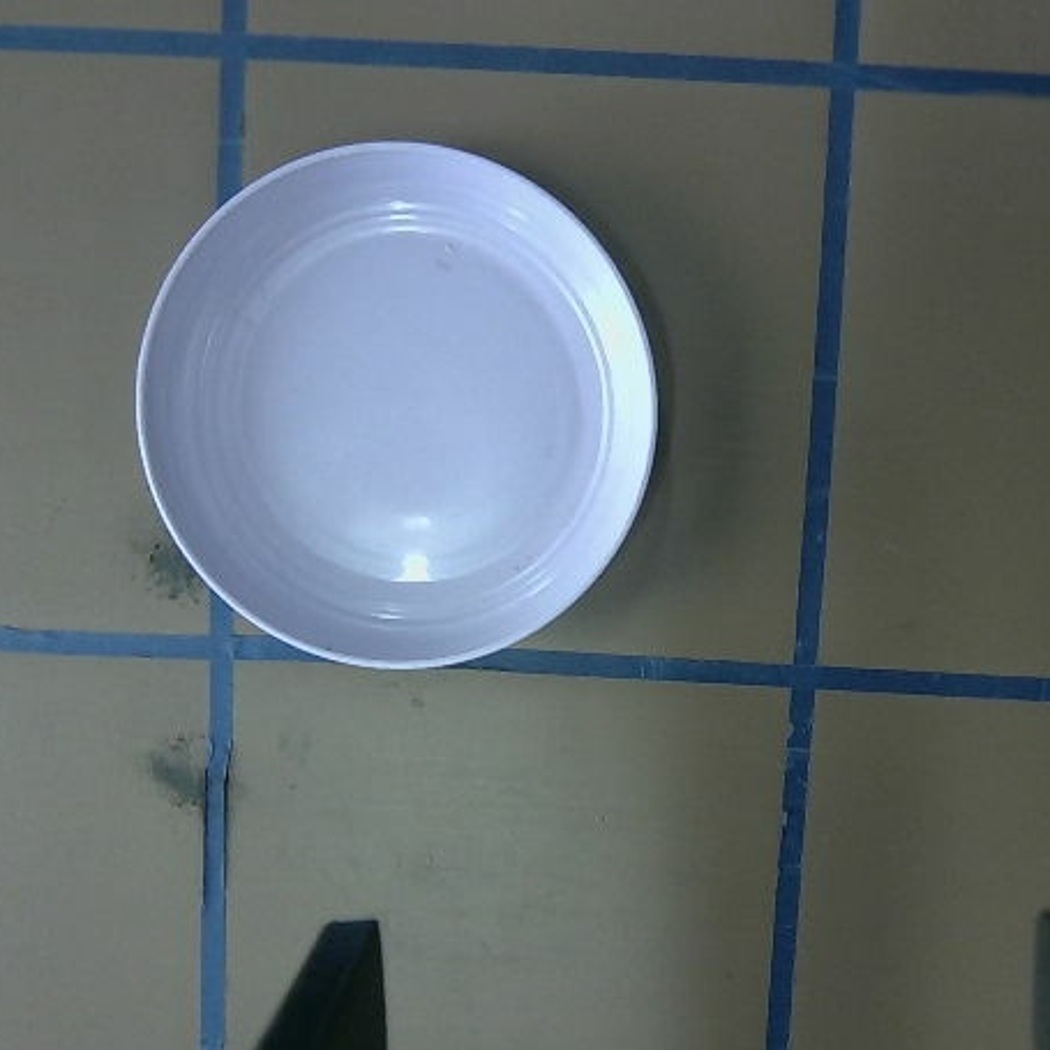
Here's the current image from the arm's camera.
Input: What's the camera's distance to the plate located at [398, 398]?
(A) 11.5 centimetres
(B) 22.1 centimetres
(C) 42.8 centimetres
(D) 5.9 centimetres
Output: (C) 42.8 centimetres
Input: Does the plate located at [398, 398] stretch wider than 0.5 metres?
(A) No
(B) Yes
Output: (A) No
